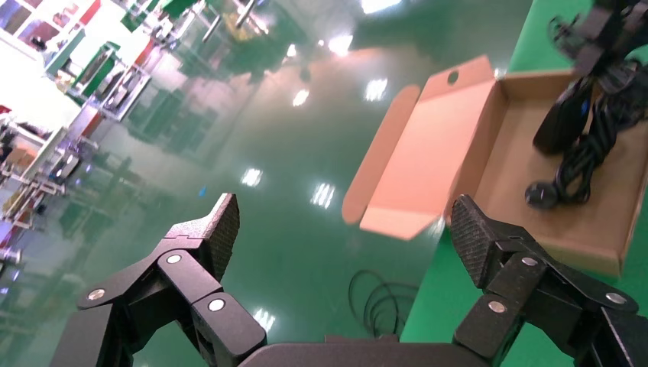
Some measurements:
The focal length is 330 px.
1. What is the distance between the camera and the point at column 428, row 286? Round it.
Roughly 45 centimetres.
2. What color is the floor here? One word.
Green
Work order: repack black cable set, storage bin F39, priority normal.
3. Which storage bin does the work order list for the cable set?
Bin F39
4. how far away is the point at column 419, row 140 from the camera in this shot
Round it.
Roughly 56 centimetres.
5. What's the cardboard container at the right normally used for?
It's normally used for packing, storing or shipping items.
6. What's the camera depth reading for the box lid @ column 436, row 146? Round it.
Roughly 52 centimetres.
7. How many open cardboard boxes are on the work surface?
There is one open cardboard box.
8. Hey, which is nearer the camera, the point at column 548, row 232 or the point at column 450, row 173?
The point at column 548, row 232.
